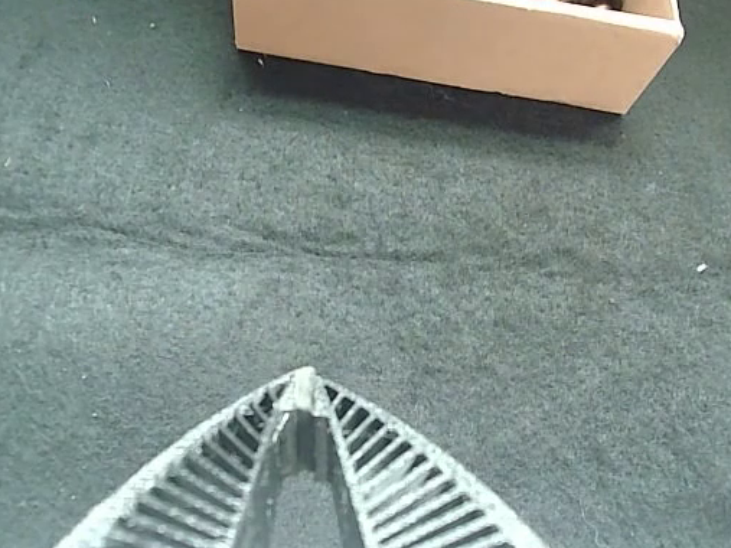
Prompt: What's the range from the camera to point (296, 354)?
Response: Approximately 18.1 centimeters

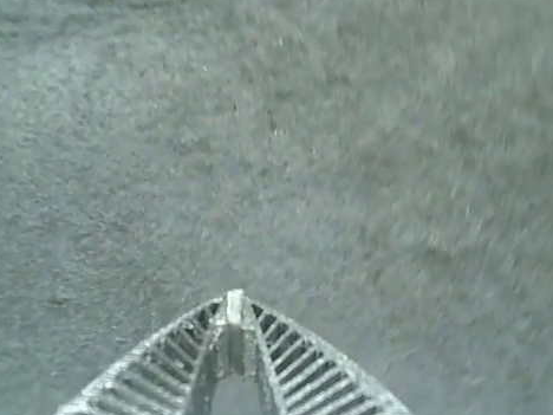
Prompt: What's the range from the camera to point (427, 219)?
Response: Approximately 14.8 centimeters

